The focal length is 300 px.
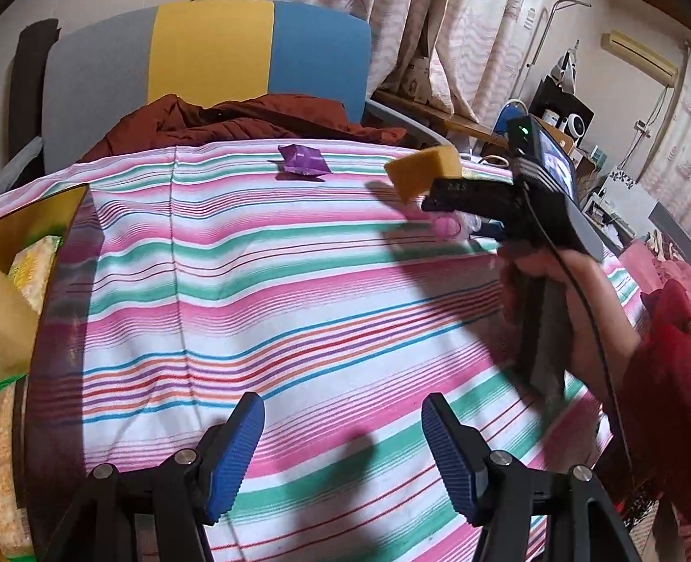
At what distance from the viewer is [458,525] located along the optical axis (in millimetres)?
103

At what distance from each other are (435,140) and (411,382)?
31.18 inches

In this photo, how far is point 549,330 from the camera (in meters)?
0.160

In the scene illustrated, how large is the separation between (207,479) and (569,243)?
0.691 feet

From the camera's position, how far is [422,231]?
0.989 feet

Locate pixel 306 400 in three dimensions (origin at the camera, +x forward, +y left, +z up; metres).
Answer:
(0.142, 0.020, -0.060)

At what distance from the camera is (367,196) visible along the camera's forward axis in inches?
13.08

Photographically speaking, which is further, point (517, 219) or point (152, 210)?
point (152, 210)

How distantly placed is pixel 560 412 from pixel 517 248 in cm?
12.5

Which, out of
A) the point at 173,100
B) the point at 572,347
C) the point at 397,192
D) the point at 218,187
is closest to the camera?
the point at 572,347

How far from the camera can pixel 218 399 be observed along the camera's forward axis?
132mm

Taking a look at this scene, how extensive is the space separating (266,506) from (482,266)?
0.274m

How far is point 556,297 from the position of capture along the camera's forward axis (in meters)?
0.163

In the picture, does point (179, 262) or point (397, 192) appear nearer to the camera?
point (179, 262)

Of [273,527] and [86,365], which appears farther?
[86,365]

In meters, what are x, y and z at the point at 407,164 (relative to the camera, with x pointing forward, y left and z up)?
(0.316, -0.069, 0.132)

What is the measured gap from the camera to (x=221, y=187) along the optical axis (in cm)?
28.2

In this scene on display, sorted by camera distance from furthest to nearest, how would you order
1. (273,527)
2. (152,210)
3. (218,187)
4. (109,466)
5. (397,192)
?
(397,192) → (218,187) → (152,210) → (273,527) → (109,466)

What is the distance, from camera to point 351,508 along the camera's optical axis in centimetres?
10.5

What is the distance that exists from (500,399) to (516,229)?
4.42 inches

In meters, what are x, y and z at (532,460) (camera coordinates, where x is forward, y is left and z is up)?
(0.134, -0.116, -0.105)

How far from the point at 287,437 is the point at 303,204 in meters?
0.215

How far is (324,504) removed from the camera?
10.5 centimetres
